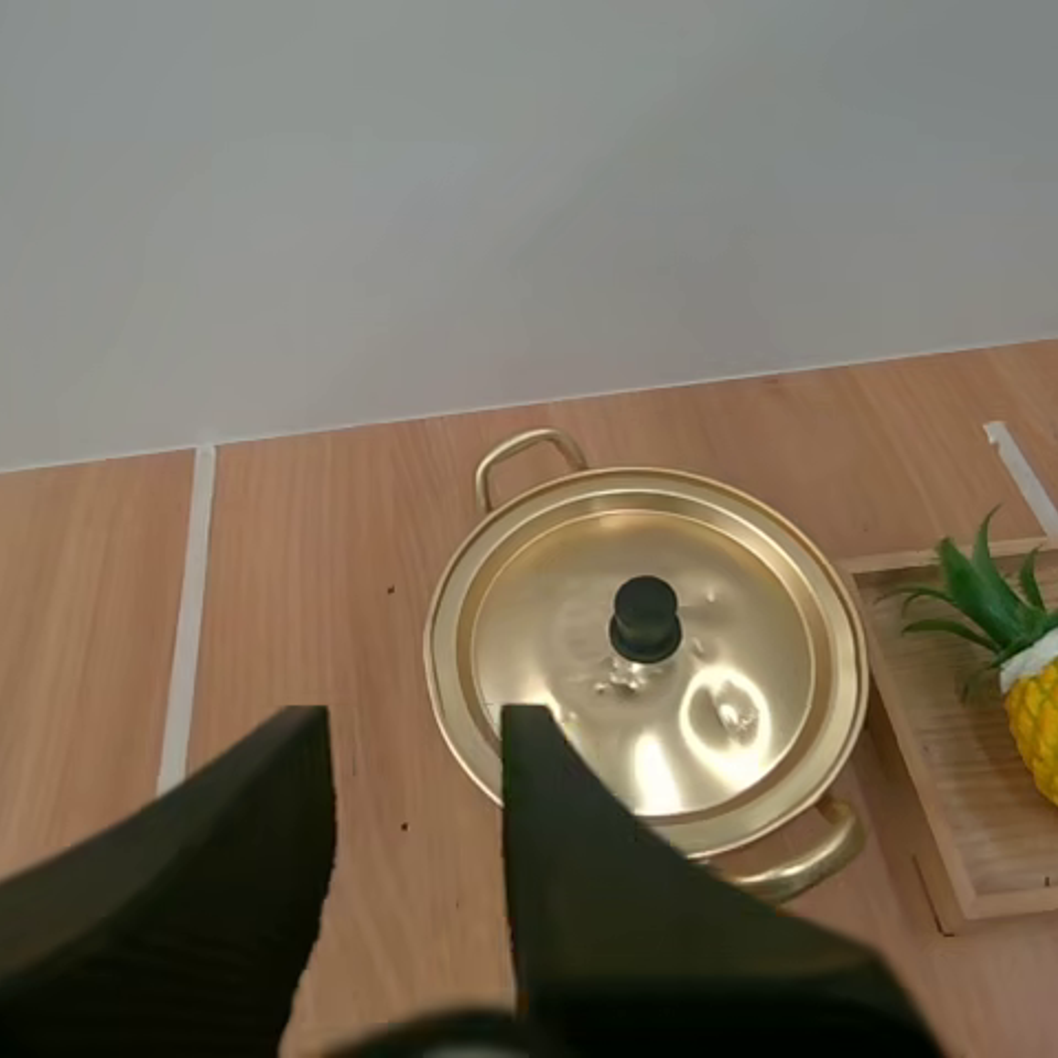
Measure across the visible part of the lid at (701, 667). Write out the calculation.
Actual size ≈ 16.7 cm
Opposite edges: (438, 592), (862, 714)
Size in pixels = sqrt((862 - 438)^2 + (714 - 592)^2) = 441 px
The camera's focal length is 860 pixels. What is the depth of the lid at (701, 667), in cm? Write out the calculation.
Depth = focal length * actual size / size in pixels = 860 * 16.7 / 441 = 32.6 cm
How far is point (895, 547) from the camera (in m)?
0.434
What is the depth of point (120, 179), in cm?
36.8
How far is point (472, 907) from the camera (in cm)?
35.0
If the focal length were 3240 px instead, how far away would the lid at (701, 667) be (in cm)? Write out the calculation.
Depth = focal length * actual size / size in pixels = 3240 * 16.7 / 441 = 122.7 cm
